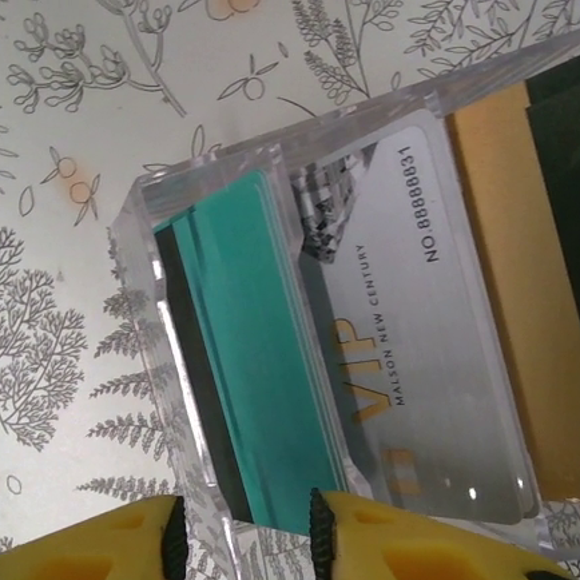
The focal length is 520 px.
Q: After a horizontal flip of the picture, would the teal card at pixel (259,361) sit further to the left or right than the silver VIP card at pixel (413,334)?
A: right
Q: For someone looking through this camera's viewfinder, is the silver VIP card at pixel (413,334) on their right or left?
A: right
